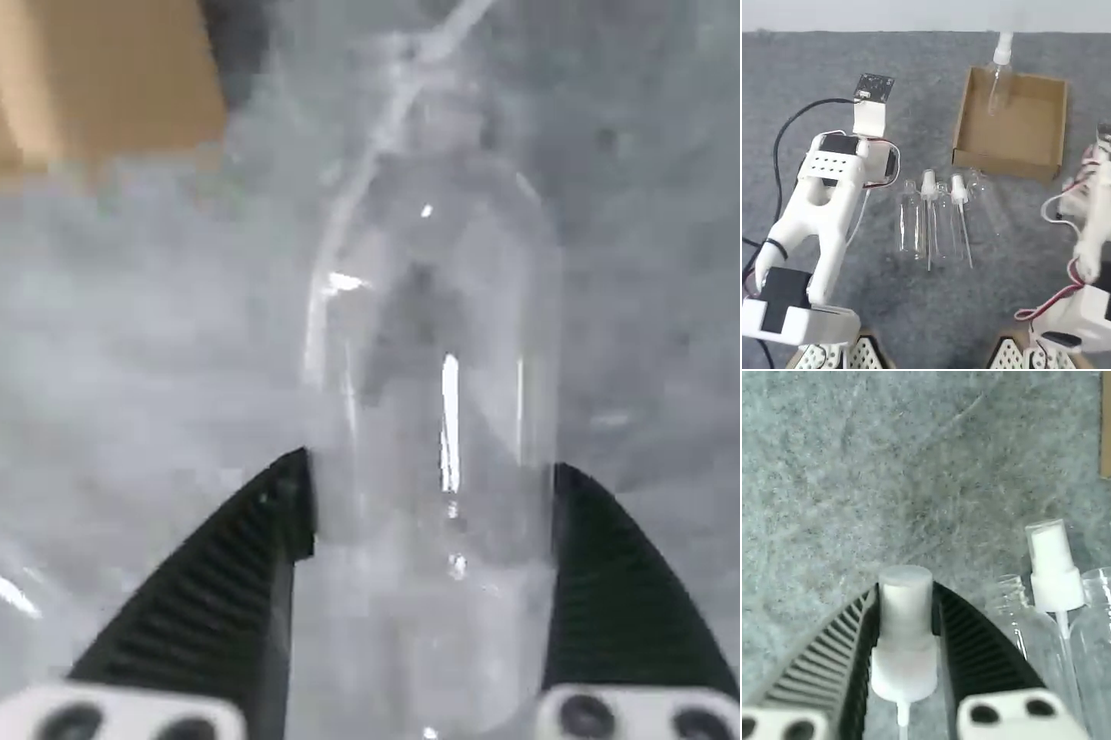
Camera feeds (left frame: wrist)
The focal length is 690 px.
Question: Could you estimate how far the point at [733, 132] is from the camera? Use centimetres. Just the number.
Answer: 11.1

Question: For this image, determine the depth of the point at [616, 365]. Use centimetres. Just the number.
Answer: 13.0

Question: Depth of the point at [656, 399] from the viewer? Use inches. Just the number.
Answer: 5.2

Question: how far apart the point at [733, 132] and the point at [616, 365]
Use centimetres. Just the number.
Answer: 4.5

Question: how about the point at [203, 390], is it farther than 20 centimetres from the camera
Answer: No.

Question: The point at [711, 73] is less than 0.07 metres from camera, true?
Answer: No.

